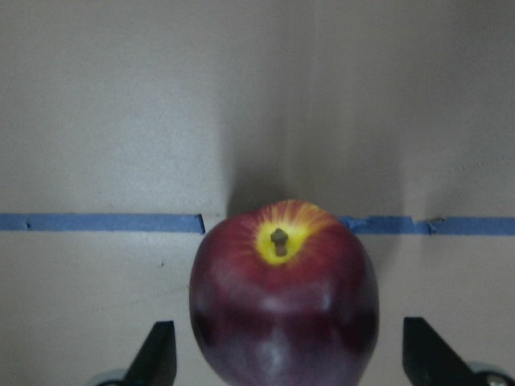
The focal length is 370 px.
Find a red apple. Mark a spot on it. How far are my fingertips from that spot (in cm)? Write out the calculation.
Where the fingertips would meet: pixel (286, 328), depth ≈ 16.0 cm
Red apple: pixel (285, 314), depth ≈ 12.2 cm
Forward = object depth - fingertip depth = 12.2 - 16.0 = -3.8 cm
Right of the fingertips ≈ -0.3 cm
Down from the fingertips ≈ -1.9 cm
Distance = √(forward² + right² + down²) = √((-3.8)² + (-0.3)² + (-1.9)²) = 4.3 cm
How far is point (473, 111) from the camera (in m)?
0.15
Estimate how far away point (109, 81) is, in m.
0.16
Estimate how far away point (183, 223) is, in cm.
18.2
